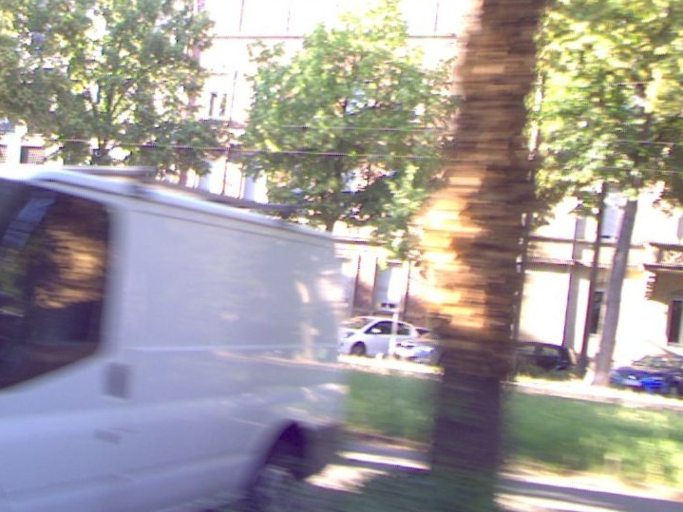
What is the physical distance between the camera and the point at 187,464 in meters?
4.77

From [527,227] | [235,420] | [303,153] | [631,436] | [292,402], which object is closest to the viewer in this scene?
[527,227]

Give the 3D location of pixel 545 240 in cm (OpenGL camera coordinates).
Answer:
(99, 6, -481)

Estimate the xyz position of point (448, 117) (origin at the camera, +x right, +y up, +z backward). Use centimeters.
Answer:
(52, 67, -493)

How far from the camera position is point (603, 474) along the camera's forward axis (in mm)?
9130

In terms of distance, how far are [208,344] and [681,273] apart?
115ft

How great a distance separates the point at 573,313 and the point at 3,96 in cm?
2344

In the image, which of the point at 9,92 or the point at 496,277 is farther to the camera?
the point at 9,92

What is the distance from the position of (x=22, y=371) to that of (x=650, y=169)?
2631 centimetres

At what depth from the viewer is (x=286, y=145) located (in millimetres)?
29467

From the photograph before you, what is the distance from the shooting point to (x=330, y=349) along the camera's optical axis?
632cm

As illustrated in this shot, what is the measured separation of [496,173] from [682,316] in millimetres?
36145

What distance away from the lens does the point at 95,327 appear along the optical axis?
4217mm

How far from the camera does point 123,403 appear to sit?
14.0 feet

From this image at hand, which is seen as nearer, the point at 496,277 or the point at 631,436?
the point at 496,277

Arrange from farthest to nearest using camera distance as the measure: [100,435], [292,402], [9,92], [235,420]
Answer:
[9,92]
[292,402]
[235,420]
[100,435]

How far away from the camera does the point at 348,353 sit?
6.63 meters

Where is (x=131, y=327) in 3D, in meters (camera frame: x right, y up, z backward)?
(-0.99, -0.32, -4.31)

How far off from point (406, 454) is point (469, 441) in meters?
5.06

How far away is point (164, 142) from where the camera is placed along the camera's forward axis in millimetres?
33284

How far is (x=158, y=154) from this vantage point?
33.1 meters

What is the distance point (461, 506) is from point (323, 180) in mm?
25895

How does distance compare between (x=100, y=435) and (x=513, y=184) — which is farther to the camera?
(x=513, y=184)
